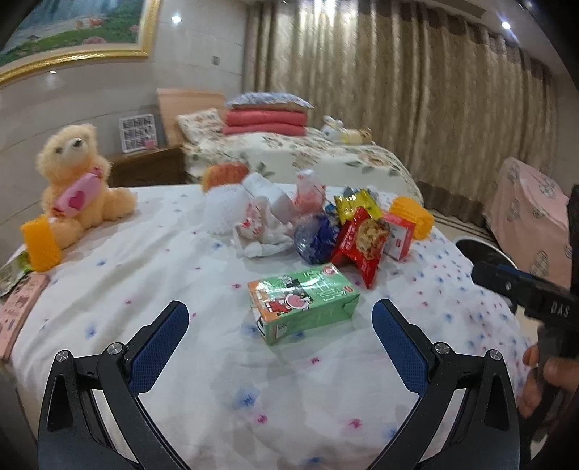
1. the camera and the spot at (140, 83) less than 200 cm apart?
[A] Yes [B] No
[A] Yes
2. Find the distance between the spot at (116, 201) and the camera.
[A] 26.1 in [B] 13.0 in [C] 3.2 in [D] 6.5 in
[B] 13.0 in
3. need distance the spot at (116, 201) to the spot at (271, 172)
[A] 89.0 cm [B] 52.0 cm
[A] 89.0 cm
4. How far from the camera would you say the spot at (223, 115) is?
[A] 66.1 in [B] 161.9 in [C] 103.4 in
[A] 66.1 in
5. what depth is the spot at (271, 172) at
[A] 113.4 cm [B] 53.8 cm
[A] 113.4 cm
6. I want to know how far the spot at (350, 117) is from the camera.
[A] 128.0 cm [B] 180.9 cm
[B] 180.9 cm
